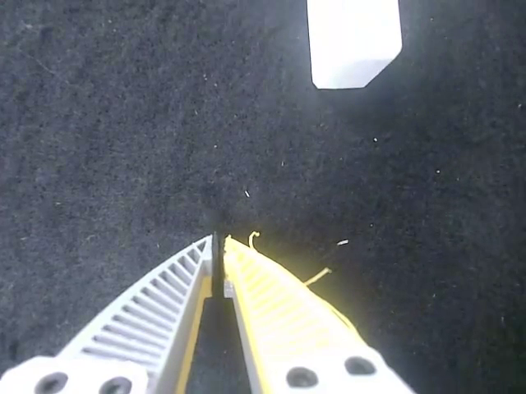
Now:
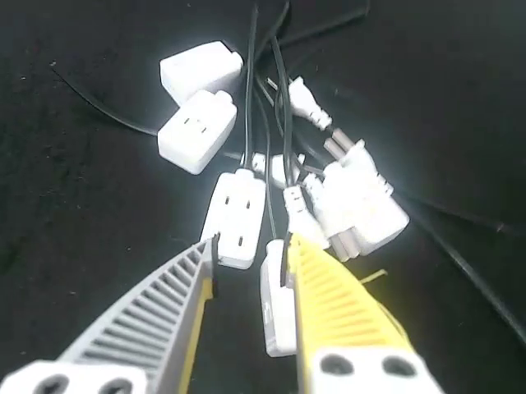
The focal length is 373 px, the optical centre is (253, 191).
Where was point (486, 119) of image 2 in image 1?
out of view
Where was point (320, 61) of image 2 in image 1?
out of view
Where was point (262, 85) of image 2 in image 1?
out of view
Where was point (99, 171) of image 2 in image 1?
out of view
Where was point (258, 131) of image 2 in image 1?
out of view
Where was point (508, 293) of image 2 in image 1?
out of view
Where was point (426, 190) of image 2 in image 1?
out of view
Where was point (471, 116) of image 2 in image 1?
out of view
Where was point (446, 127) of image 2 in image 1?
out of view
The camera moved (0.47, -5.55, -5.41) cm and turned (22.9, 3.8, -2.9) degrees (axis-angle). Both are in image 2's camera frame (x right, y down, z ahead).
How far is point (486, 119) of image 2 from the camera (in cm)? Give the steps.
In image 1: out of view, so can't triangulate
Estimated depth ≈ 29.4 cm
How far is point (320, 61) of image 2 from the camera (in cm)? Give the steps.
In image 1: out of view, so can't triangulate
Estimated depth ≈ 29.6 cm
